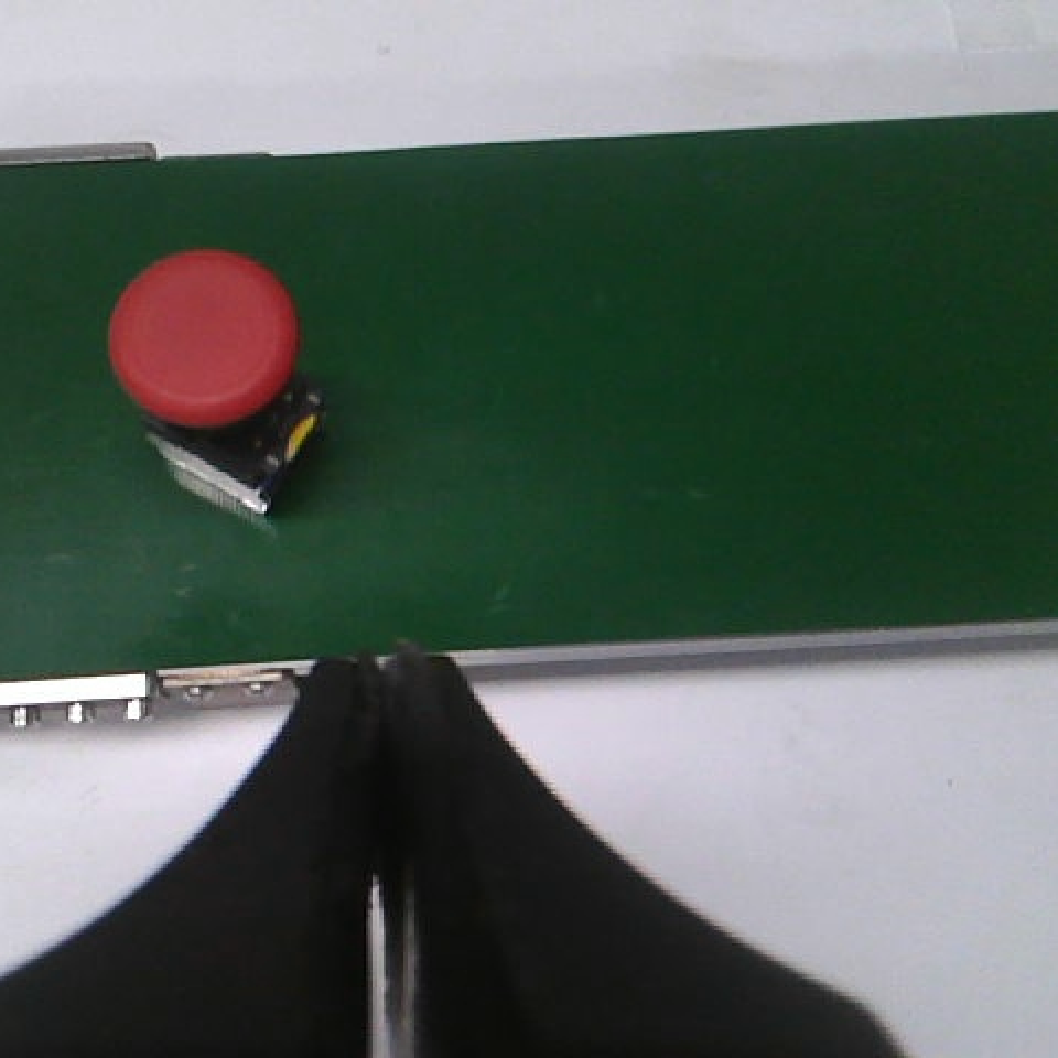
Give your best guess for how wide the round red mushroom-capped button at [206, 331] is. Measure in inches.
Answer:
About 1.6 inches across.
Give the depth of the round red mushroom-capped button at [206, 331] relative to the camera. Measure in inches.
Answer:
About 9.1 inches from the camera.
